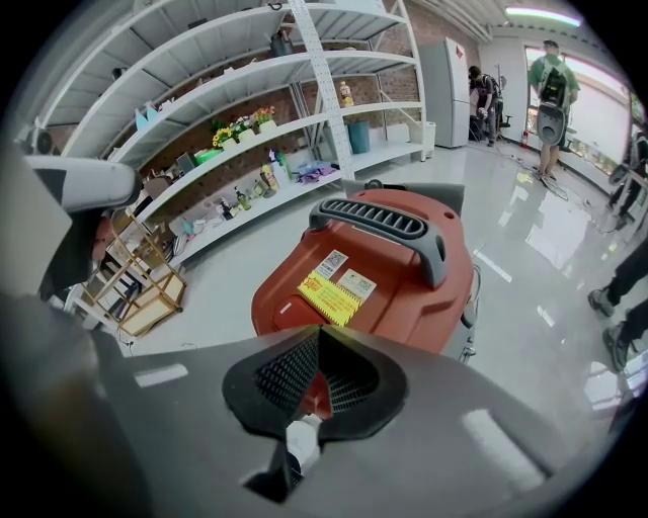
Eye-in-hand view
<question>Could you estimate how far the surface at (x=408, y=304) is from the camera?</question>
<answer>~10.7 centimetres</answer>
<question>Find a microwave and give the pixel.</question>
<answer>No microwave in this image</answer>
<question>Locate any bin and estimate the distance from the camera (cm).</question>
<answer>(x=358, y=134), 107.6 centimetres</answer>
